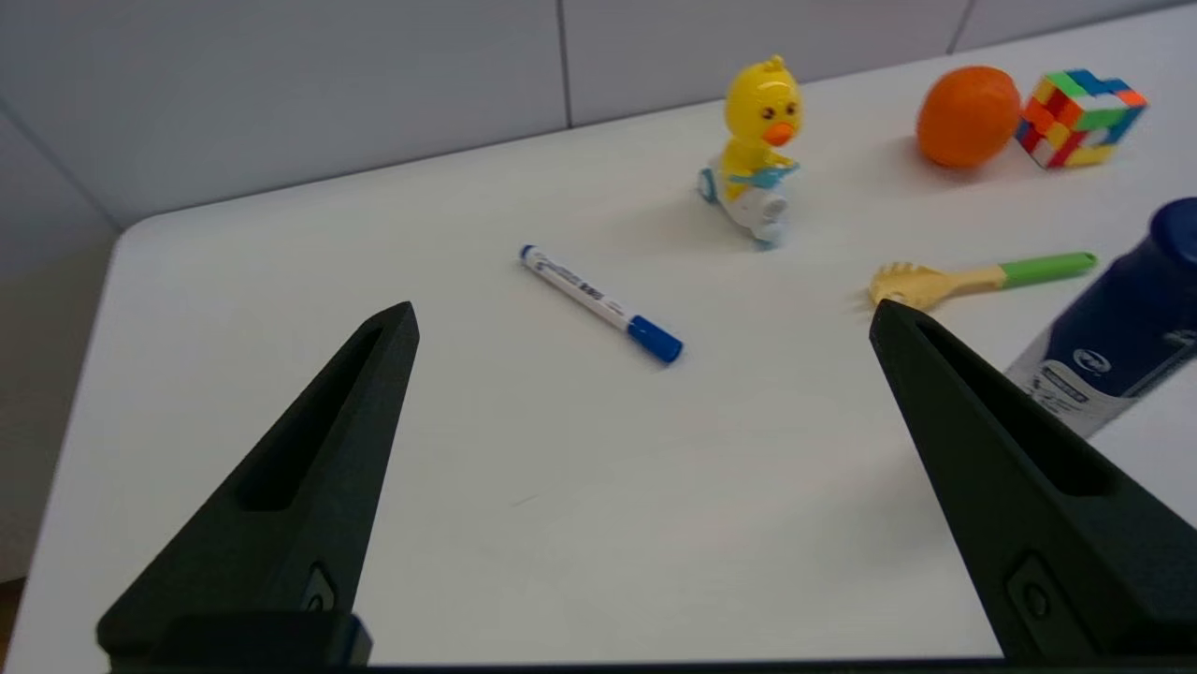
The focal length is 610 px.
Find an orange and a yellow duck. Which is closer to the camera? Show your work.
Orange: pixel (970, 106), depth ≈ 46.4 cm
Yellow duck: pixel (762, 109), depth ≈ 40.1 cm
Comparison: 40.1 < 46.4
Closer: yellow duck
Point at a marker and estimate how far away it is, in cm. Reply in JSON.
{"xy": [658, 343], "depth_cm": 40.2}
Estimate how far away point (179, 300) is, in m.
0.46
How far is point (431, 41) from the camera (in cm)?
47.2
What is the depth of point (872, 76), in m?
0.60
